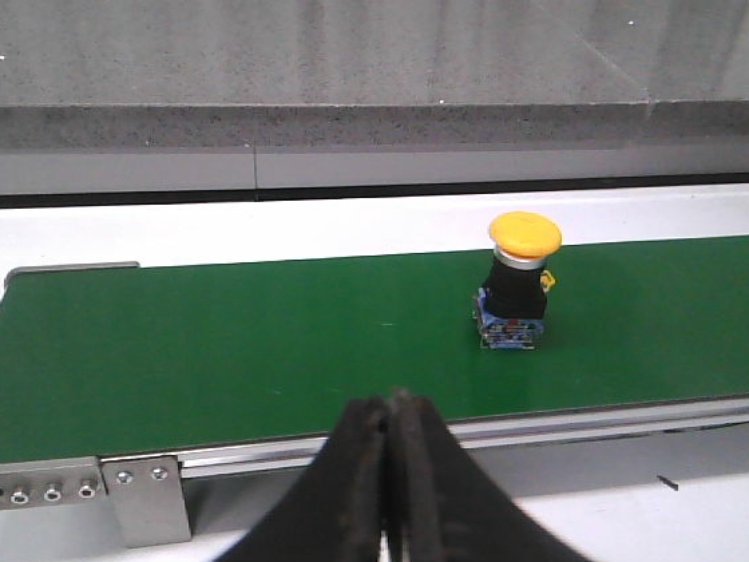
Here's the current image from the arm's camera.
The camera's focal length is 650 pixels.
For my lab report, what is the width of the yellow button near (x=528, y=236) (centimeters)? 3.7 centimeters or so.
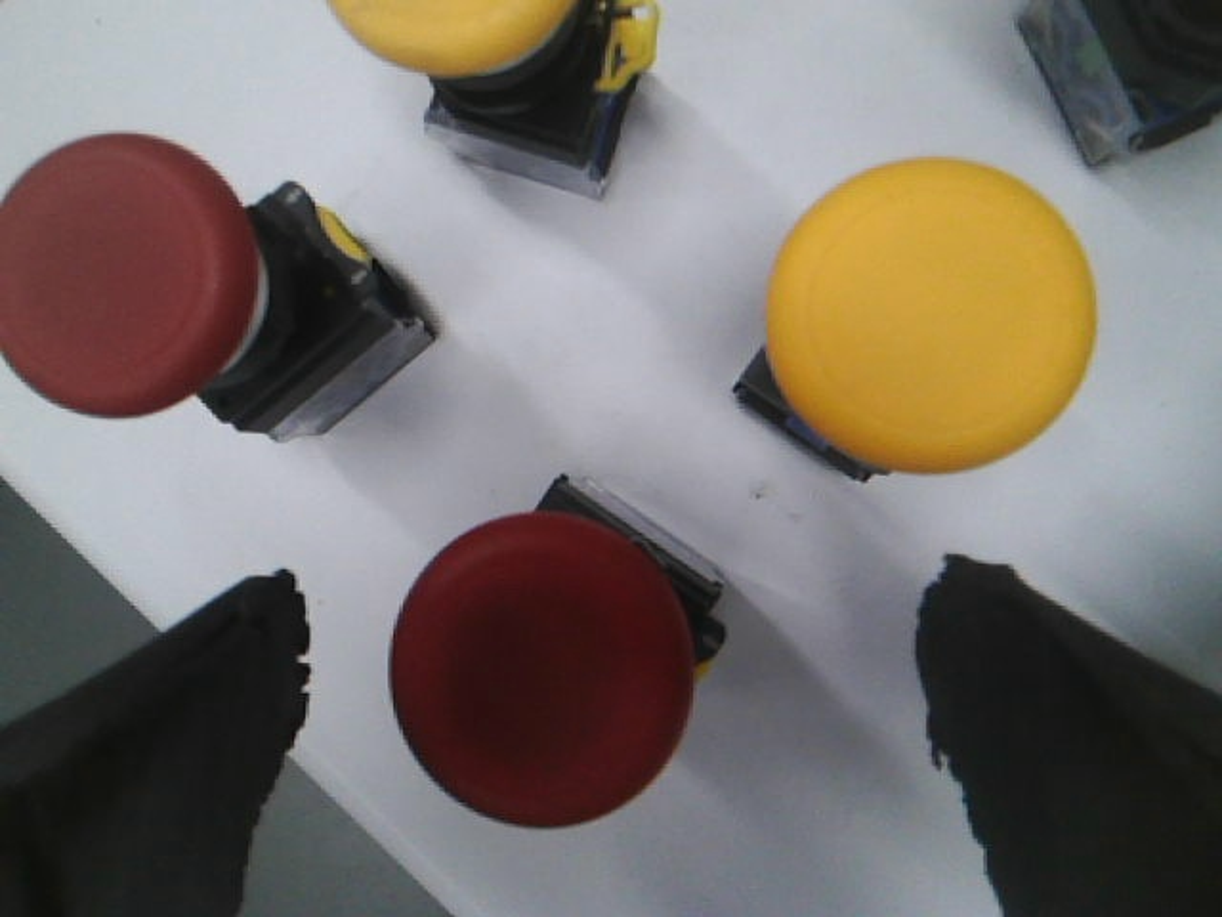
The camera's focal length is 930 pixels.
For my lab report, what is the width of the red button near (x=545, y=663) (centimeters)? 3.7 centimeters or so.
